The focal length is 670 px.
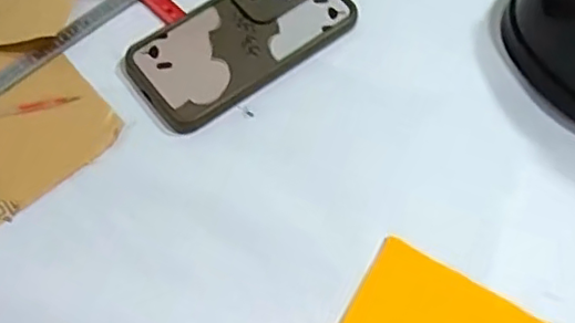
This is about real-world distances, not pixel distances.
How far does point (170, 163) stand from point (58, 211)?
77 mm

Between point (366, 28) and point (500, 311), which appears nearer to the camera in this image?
point (500, 311)

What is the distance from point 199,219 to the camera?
0.428 metres

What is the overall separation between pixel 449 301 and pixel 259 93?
18.4 centimetres

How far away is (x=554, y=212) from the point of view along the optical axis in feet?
1.458

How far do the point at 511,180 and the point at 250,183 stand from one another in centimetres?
17.2

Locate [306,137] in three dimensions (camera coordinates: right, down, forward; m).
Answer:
(0.012, -0.017, 0.459)

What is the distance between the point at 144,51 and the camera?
1.534ft

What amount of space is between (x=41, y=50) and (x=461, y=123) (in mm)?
300

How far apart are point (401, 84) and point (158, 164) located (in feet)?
0.588

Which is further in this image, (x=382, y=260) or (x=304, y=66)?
(x=304, y=66)

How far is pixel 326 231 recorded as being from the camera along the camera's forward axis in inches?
17.00

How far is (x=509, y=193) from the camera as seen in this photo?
1.480 feet

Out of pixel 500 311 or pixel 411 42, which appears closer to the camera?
pixel 500 311

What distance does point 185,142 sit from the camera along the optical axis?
17.61 inches

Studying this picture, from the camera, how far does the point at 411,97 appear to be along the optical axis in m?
0.476

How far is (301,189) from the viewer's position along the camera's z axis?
17.49 inches

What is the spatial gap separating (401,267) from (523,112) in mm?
145

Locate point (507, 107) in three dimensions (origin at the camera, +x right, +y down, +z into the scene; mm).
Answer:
(151, -38, 474)

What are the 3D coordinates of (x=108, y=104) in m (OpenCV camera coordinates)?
(-0.124, -0.039, 0.453)

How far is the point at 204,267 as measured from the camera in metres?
0.416
